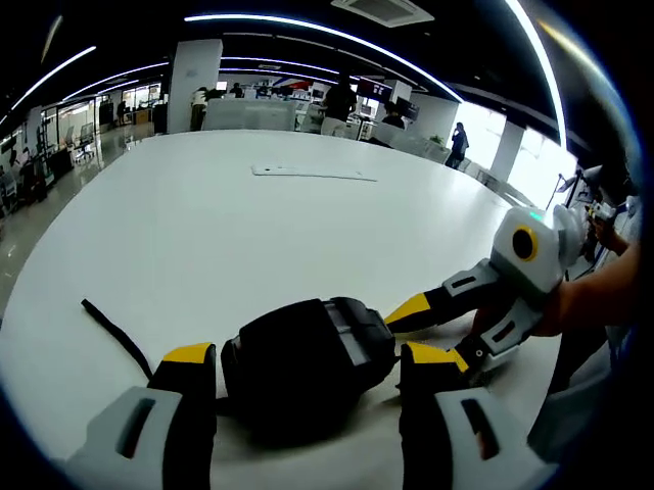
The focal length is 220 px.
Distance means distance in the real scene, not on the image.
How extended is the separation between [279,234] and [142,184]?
12.30 inches

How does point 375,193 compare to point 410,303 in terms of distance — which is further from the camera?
point 375,193

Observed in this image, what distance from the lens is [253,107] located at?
83.2 cm

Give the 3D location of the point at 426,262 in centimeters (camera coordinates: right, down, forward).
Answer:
(14.8, 1.8, 27.2)

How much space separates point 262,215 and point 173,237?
0.397 ft

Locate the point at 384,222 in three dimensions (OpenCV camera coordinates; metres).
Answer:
(0.106, -0.045, 0.338)

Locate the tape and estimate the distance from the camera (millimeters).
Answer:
(290, 382), 68 millimeters

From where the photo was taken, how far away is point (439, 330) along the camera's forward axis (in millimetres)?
183

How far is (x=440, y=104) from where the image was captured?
463.5cm

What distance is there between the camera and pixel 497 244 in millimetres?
146

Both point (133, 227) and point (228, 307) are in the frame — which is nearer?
point (228, 307)

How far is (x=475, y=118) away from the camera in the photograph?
384.6cm

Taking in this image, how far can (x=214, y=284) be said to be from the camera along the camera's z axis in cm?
17.8

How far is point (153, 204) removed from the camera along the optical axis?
253 mm

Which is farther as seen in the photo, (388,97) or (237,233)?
(388,97)

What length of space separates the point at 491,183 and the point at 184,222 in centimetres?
558.8

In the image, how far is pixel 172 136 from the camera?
2.108 ft

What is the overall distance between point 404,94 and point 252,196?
7.028 m
